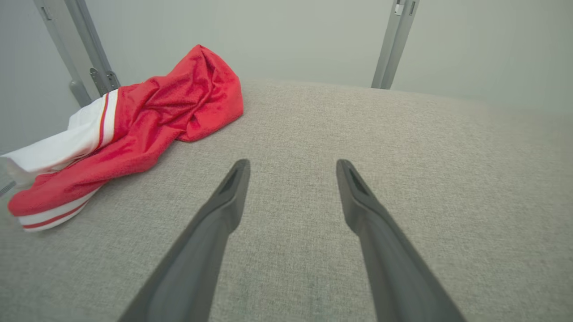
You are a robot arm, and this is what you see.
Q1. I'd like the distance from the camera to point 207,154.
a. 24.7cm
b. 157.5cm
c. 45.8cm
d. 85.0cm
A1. a

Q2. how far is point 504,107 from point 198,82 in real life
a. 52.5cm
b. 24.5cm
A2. a

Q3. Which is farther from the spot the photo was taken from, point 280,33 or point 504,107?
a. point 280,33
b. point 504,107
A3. a

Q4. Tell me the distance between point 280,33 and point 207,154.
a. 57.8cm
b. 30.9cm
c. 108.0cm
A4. a

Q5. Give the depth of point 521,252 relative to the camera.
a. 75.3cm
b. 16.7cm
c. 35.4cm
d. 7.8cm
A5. b

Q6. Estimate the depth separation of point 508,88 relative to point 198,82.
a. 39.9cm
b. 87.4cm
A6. a

